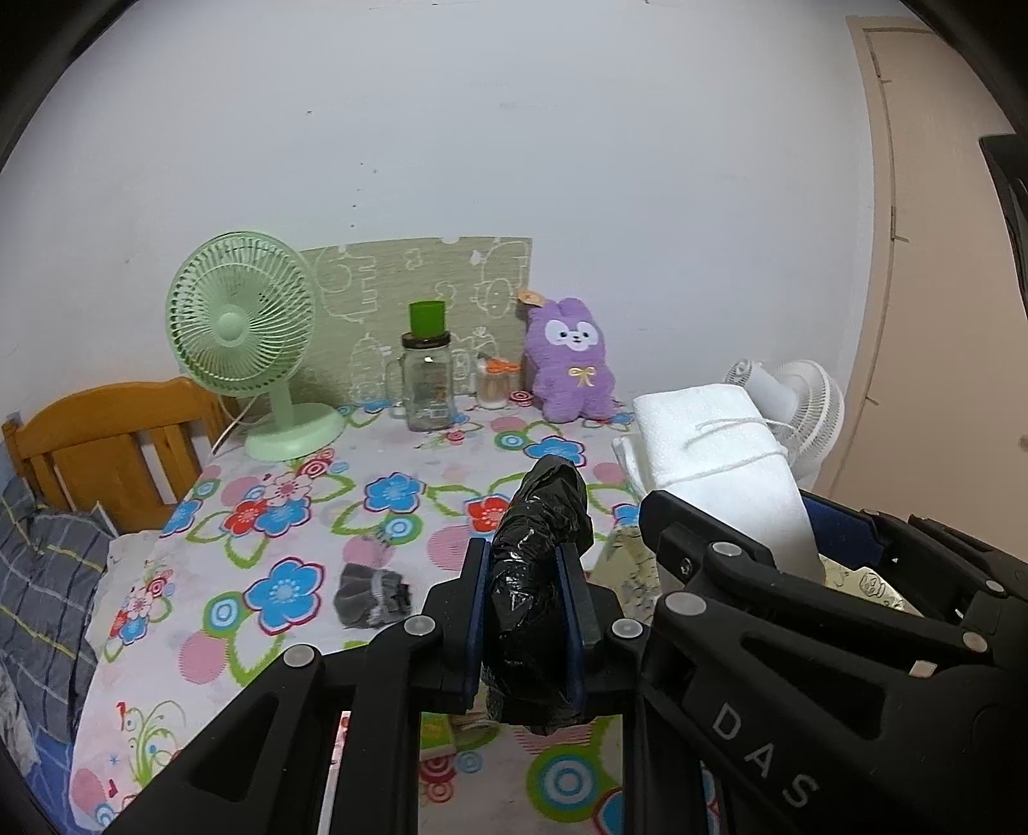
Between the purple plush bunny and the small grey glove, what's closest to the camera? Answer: Pretty sure it's the small grey glove.
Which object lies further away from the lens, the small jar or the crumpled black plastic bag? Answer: the small jar
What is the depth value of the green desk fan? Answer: Roughly 371 mm from the viewpoint.
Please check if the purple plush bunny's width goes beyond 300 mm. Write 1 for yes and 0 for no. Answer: 0
